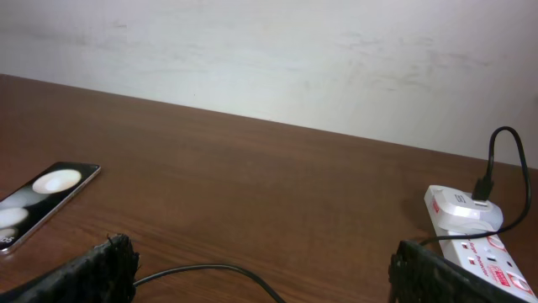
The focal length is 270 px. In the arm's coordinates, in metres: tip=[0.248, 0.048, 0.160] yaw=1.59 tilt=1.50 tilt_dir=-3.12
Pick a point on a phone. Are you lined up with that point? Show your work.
Phone: at (29, 206)
Where the gripper would land if it went straight down: below the picture
Offset right in the picture ≈ -0.287 m
Offset up in the picture ≈ 0.193 m
Picture right, in the arm's axes = (cos(yaw), sin(yaw)) = (cos(1.59), sin(1.59)) = (-0.019, 1.000)
Picture up, in the arm's axes = (-sin(yaw), cos(yaw)) = (-1.000, -0.019)
Move = offset right * picture right + offset up * picture up = -0.287 * (-0.019, 1.000) + 0.193 * (-1.000, -0.019) = (-0.188, -0.291) m
New position = tip + move = (0.248, 0.048) + (-0.188, -0.291) = (0.060, -0.243) m
Distance to move = sqrt((-0.188)^2 + (-0.291)^2) = 0.346 m
Lined up (within 0.02 m)? 0.346 >= 0.02, so no
